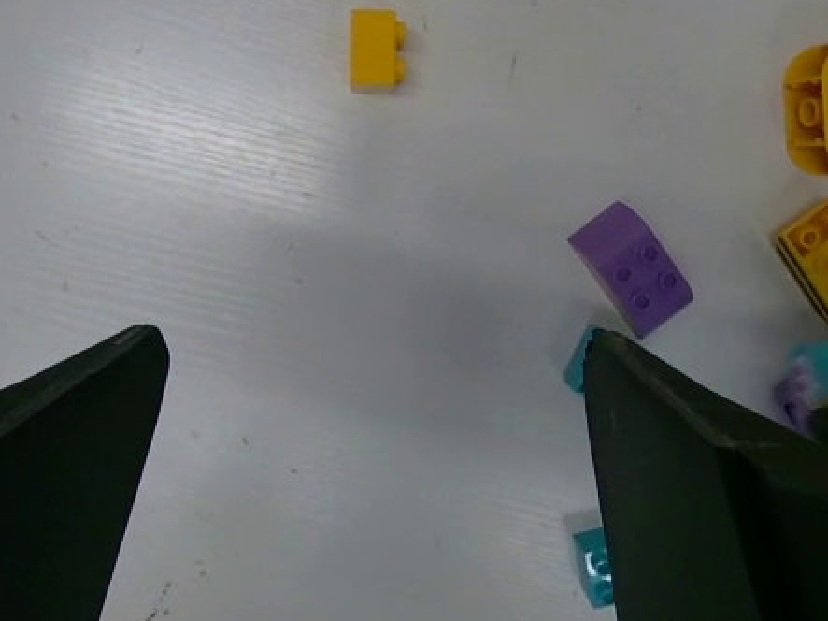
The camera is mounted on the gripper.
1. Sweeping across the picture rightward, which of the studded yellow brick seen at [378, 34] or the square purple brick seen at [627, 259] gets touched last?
The square purple brick
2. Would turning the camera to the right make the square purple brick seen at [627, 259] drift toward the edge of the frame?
No
